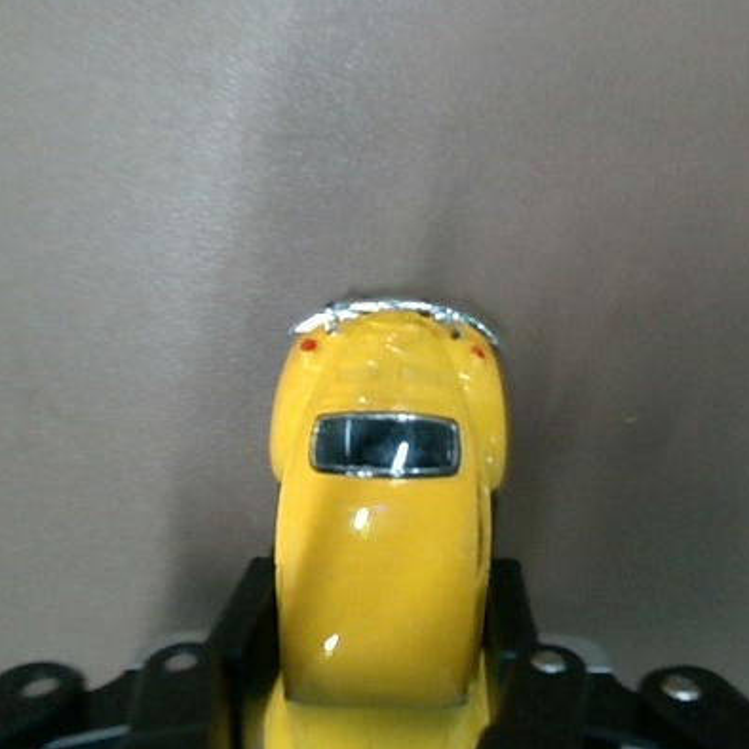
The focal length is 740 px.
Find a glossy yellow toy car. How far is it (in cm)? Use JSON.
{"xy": [388, 413], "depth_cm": 13.2}
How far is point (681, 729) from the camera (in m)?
0.099
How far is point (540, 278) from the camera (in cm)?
15.5
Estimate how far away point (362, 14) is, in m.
0.146
